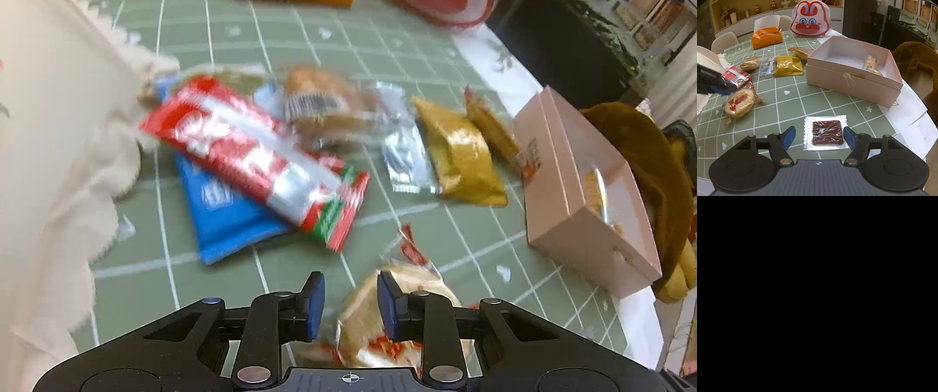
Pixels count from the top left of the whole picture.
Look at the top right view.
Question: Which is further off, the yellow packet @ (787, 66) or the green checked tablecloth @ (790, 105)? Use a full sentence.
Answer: Between the yellow packet @ (787, 66) and the green checked tablecloth @ (790, 105), the object deeper in the scene is the yellow packet.

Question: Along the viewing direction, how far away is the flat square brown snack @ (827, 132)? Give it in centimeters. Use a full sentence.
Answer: From where the picture was taken, the flat square brown snack @ (827, 132) is about 18 centimeters away.

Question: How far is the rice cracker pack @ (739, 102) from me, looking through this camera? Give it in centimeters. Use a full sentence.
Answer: In this image, the depth of the rice cracker pack @ (739, 102) is roughly 19 centimeters.

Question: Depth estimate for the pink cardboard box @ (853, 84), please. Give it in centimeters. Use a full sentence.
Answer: The camera is separated from the pink cardboard box @ (853, 84) by 21 centimeters.

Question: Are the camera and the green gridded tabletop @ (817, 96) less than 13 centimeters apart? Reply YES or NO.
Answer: NO

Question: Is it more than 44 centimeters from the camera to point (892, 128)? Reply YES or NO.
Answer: NO

